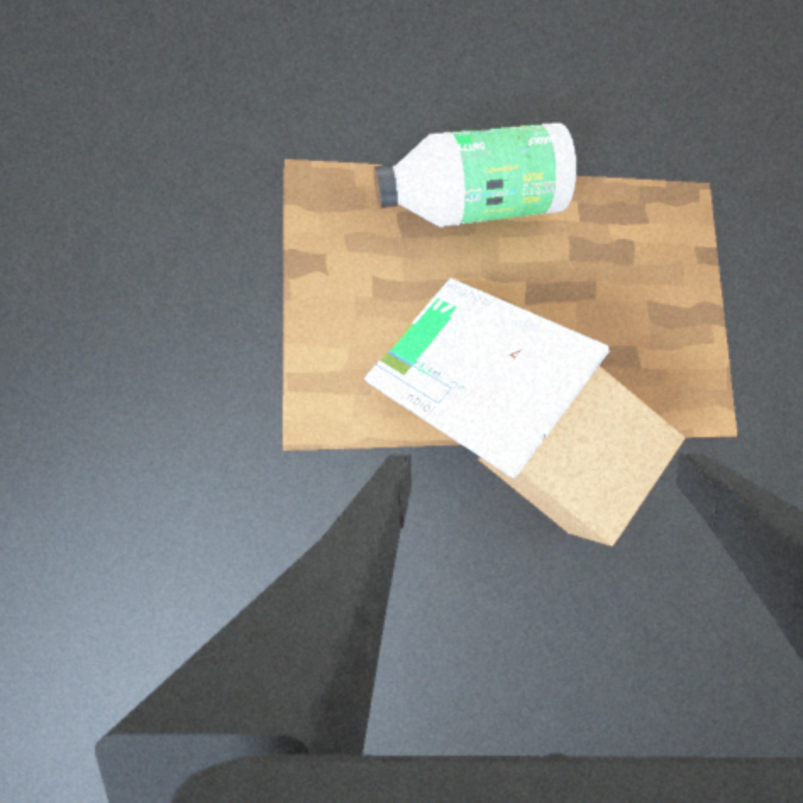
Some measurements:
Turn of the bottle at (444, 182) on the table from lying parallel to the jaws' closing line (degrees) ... 11
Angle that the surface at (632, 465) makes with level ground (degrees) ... 0
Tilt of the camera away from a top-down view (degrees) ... 8
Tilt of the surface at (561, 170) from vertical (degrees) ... 60
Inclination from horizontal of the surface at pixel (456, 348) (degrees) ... 36
